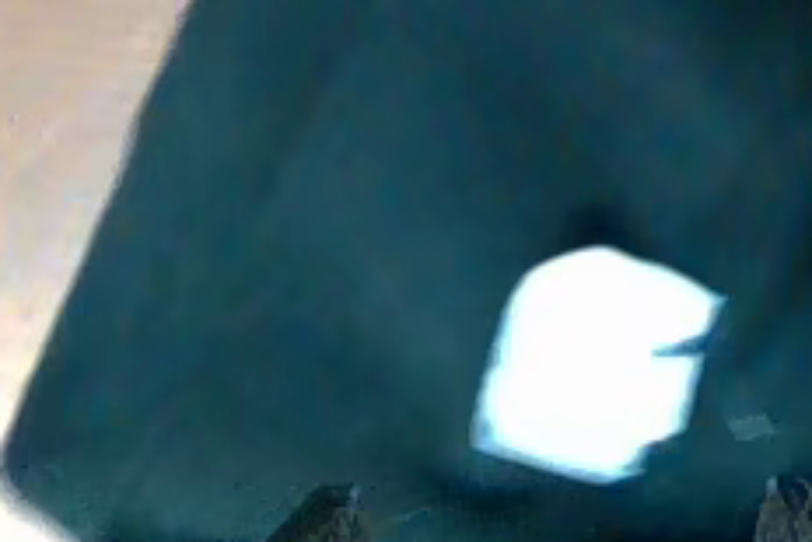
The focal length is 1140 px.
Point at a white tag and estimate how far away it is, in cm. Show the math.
Pixel: (593, 354)
Opposite edges: (565, 472), (626, 257)
Span in pixels = √((626 - 565)² + (472 - 257)²) = 223 px
Actual span ≈ 3.9 cm
Depth = focal length · actual span / span in pixels = 1140 · 3.9 / 223 = 19.9 cm
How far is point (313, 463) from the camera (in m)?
0.20
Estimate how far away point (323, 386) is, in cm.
19.8
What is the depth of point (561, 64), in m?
0.19
